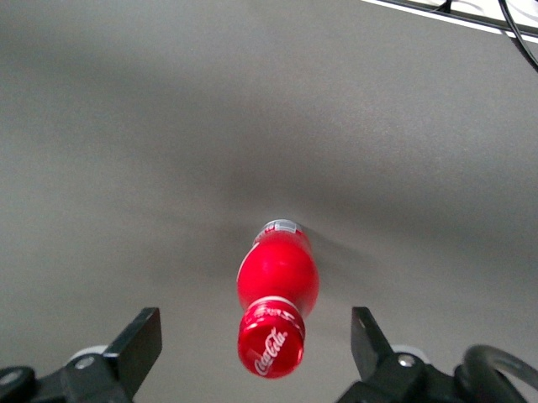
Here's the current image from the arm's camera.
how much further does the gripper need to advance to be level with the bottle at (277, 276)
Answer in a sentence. The forward offset of the bottle at (277, 276) from the gripper's fingertips along the tool axis is 0.013 m.
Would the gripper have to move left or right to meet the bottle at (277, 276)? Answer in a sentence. To center on the bottle at (277, 276), the arm must translate right.
